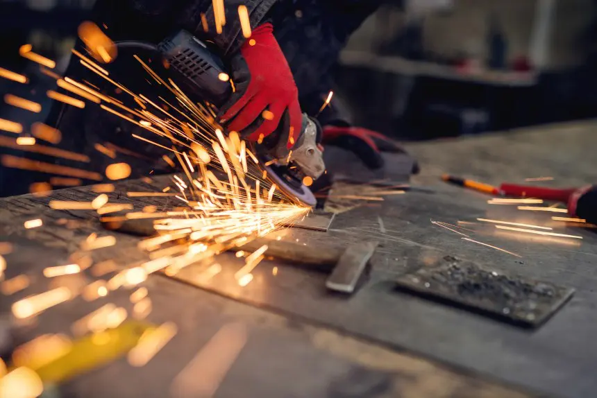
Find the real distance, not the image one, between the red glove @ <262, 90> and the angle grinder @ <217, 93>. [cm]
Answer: Roughly 4.9 centimeters
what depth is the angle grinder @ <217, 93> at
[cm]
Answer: Roughly 94.0 centimeters
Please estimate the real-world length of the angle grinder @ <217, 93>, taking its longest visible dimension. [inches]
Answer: Roughly 11.2 inches
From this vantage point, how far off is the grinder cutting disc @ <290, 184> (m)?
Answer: Roughly 1.028 meters
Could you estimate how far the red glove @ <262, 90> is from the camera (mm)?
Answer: Roughly 941 millimeters
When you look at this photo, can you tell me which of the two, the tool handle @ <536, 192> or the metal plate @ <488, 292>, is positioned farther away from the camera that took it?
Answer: The tool handle
